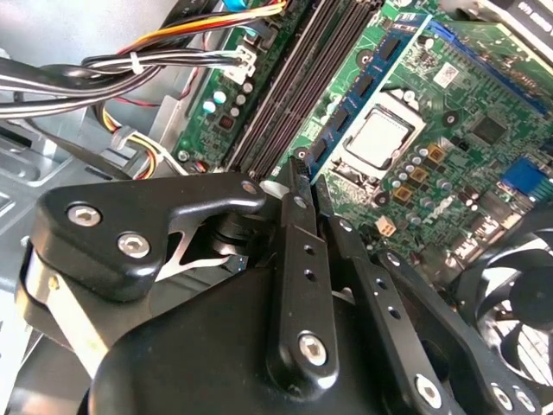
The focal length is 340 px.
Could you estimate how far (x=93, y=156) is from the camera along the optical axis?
18.1 centimetres

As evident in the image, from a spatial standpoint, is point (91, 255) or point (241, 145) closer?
point (91, 255)

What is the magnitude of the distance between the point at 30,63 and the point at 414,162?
0.892 feet

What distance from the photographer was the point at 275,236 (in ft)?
0.360

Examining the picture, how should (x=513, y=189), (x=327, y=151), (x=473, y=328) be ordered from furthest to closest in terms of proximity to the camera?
1. (x=513, y=189)
2. (x=473, y=328)
3. (x=327, y=151)

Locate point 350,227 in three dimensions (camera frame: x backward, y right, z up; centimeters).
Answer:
(-13.0, 2.8, -0.9)

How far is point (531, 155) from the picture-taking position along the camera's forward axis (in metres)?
0.248

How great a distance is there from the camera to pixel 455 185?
0.863 feet

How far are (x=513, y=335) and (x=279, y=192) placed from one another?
0.174 metres

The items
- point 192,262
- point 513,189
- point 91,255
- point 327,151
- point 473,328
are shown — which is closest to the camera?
point 91,255

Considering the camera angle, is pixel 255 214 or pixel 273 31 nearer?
pixel 255 214

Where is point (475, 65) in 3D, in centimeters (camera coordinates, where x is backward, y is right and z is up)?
(-21.8, 12.9, 9.0)

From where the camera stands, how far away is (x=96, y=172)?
18.4 centimetres

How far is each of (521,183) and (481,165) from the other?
29mm

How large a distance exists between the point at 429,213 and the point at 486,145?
6.5cm

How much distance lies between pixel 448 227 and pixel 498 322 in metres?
0.089

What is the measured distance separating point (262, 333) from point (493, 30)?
6.42 inches

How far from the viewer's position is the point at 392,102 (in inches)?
8.85

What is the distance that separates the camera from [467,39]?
0.612ft

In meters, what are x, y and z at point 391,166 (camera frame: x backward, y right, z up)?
(-0.247, 0.084, 0.028)

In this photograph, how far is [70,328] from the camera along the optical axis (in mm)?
71

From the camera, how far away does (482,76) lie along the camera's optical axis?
22.2 cm

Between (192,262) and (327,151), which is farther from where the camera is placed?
(327,151)
